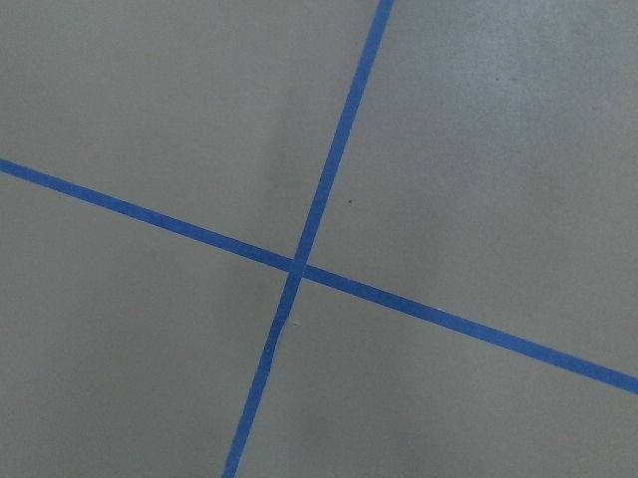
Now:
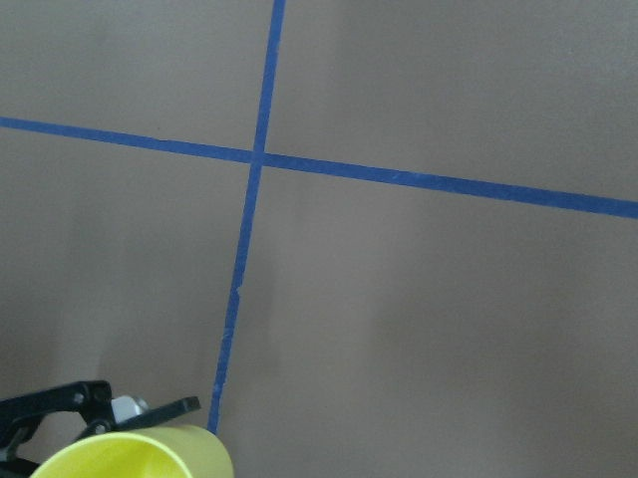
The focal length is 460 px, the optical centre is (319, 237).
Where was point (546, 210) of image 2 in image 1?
[72, 199]
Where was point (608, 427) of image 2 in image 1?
[88, 371]
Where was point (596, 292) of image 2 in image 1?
[94, 267]
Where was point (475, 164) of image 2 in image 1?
[29, 154]
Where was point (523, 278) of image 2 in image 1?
[49, 251]
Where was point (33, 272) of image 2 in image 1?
out of view
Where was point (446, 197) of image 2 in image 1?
[5, 178]
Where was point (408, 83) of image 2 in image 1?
out of view
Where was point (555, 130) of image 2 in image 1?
[86, 138]
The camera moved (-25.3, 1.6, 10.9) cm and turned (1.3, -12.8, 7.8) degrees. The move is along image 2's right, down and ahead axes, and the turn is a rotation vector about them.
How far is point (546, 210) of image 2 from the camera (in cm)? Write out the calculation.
In image 1: (72, 199)
Lens distortion: small
With the camera's turn undone = (72, 199) rotated by (-1.3, 12.8, -7.8) degrees = (190, 237)
Shift in x = 190 - 546 = -356 px
Pixels from centre = 190 - 319 = -129 px
Depth = (focal length * move right - pixels from centre * move ahead) / shift = (460 * (-25.3) - (-129) * 10.9) / (-356) = (-11638 - (-1406.1)) / (-356) = -10231.9 / (-356) = 28.7 cm
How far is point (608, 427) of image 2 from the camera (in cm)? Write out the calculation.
In image 1: (88, 371)
Lens distortion: small
With the camera's turn undone = (88, 371) rotated by (-1.3, 12.8, -7.8) degrees = (223, 393)
Shift in x = 223 - 608 = -385 px
Pixels from centre = 223 - 319 = -96 px
Depth = (focal length * move right - pixels from centre * move ahead) / shift = (460 * (-25.3) - (-96) * 10.9) / (-385) = (-11638 - (-1046.4)) / (-385) = -10591.6 / (-385) = 27.5 cm
